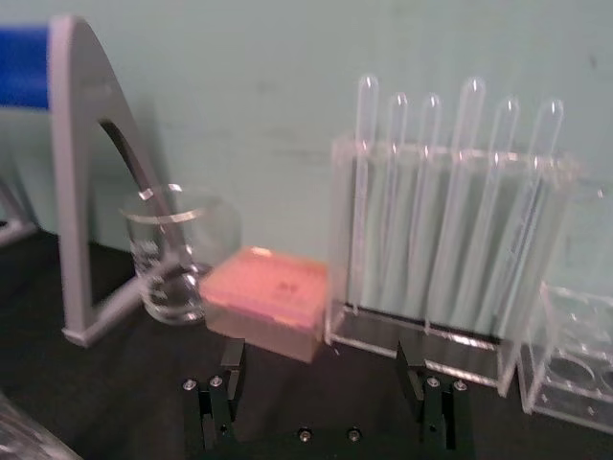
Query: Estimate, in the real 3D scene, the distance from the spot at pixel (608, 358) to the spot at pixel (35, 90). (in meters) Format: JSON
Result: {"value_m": 0.493}
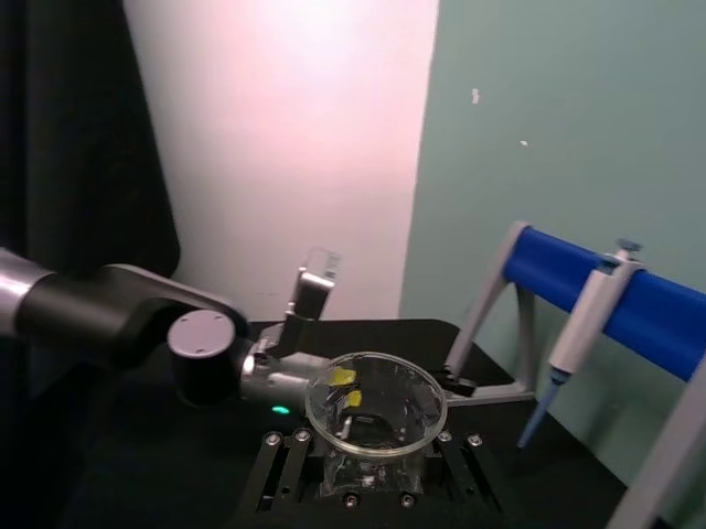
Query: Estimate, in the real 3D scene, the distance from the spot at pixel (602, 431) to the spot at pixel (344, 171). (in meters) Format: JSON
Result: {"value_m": 0.755}
